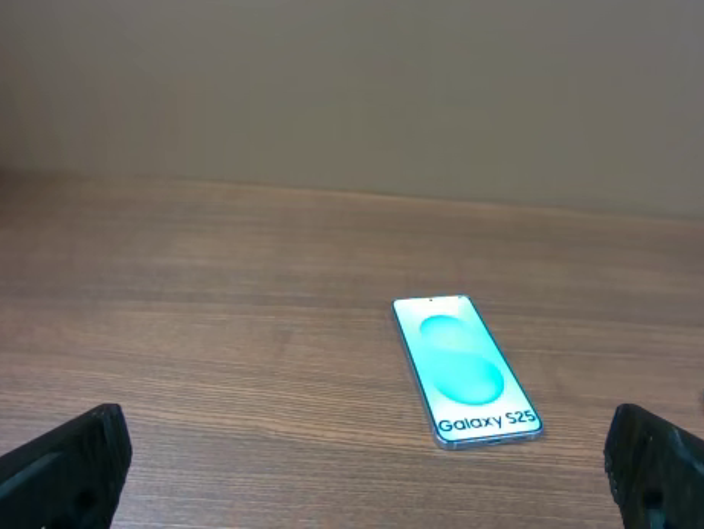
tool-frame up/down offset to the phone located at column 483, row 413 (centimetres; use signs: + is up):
-16.0
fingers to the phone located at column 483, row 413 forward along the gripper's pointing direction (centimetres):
17.1
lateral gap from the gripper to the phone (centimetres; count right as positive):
+7.1
